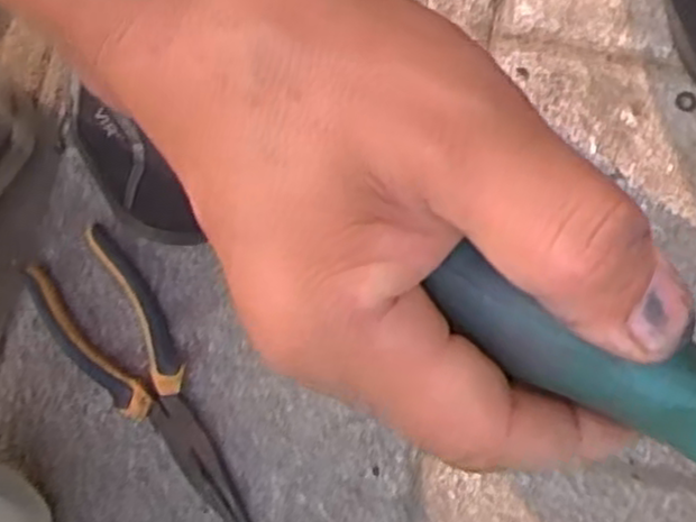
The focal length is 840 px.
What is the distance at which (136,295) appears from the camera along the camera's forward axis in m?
0.49

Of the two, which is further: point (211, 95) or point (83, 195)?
point (83, 195)

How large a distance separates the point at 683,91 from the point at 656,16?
0.05 metres

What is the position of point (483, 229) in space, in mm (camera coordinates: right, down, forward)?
(27, -6, 169)

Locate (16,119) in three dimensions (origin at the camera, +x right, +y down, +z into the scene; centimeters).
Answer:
(-18.0, -7.7, 45.8)

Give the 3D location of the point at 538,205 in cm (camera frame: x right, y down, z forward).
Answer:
(3.7, -1.1, 16.3)

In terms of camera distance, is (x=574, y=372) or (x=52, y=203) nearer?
(x=574, y=372)

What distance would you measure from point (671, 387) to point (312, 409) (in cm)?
32.3

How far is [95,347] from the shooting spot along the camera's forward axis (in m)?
0.49

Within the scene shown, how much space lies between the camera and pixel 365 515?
1.574 ft

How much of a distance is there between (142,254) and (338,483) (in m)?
0.18

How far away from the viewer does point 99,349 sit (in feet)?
1.60

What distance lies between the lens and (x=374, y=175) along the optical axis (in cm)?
16.8

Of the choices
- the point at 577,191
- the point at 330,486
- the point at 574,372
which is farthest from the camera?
the point at 330,486

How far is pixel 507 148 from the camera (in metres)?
0.16

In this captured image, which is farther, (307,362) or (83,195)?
(83,195)

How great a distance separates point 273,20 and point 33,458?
0.38 m

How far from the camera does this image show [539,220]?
0.537 feet

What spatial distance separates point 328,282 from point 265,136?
3.3cm

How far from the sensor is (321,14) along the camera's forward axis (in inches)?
6.84

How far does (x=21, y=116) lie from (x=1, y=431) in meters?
0.18

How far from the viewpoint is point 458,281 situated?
0.19 m

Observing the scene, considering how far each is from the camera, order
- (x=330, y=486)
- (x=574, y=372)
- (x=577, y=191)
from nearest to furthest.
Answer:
(x=577, y=191) < (x=574, y=372) < (x=330, y=486)
